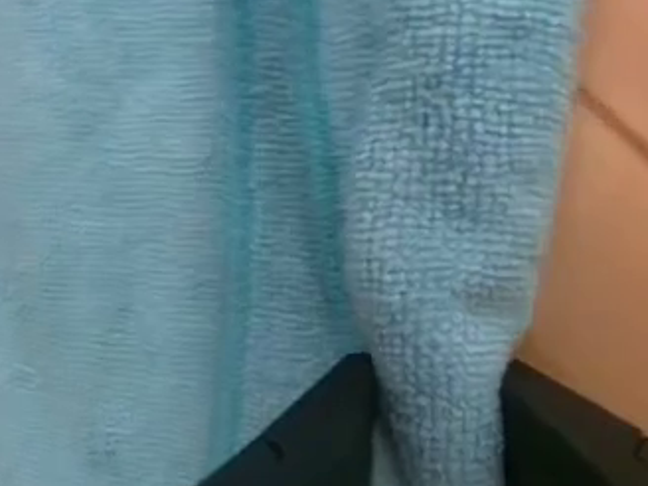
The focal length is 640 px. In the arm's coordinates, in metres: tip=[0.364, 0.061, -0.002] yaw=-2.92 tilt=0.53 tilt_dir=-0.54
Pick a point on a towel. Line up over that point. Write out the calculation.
Towel: at (447, 315)
Where the gripper would land: (449, 385)
Offset right in the picture ≈ 0.003 m
Offset up in the picture ≈ 0.013 m
Picture right, in the arm's axes = (cos(yaw), sin(yaw)) = (cos(-2.92), sin(-2.92)) = (-0.976, -0.220)
Picture up, in the arm's axes = (-sin(yaw), cos(yaw)) = (0.220, -0.976)
Move = offset right · picture right + offset up · picture up = 0.003 · (-0.976, -0.220) + 0.013 · (0.220, -0.976) = (0.000, -0.013) m
Goal = tip + move = (0.364, 0.061) + (0.000, -0.013) = (0.364, 0.048) m
Distance to move = √(0.000² + (-0.013)²) = 0.013 m
Lined up before moving (within 0.02 m)? 0.013 < 0.02, so yes
